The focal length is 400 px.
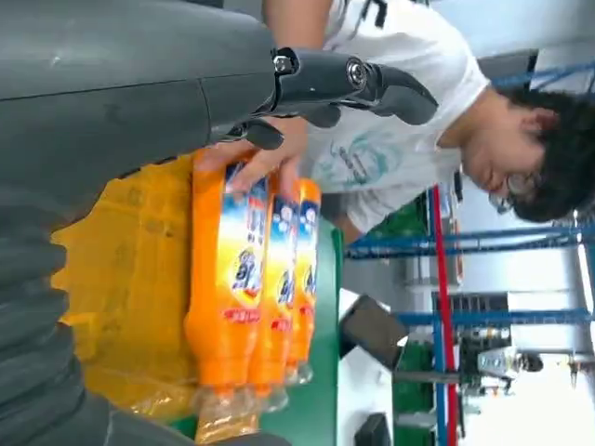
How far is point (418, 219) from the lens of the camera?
8.850 ft

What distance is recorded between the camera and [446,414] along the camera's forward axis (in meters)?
2.195

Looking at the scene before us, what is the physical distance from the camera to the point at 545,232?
8.126 ft

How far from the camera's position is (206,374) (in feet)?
1.358

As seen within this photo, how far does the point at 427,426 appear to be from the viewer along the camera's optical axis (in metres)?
2.303

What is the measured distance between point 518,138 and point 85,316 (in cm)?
71.3

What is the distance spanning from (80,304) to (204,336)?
0.389 ft

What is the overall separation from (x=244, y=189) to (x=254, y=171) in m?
0.022

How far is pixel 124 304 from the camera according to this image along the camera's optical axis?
0.374 metres

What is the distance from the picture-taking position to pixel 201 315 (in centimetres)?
40.8

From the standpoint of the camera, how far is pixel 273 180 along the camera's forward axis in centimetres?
49.2

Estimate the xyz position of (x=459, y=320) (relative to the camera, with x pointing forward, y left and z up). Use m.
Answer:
(2.343, -0.991, -0.595)

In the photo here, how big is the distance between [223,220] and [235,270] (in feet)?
0.174

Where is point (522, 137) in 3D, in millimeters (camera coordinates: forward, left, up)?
(689, -410, 158)

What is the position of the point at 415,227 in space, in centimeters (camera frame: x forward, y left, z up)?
(270.3, -81.7, -2.9)

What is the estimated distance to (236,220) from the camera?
0.425m
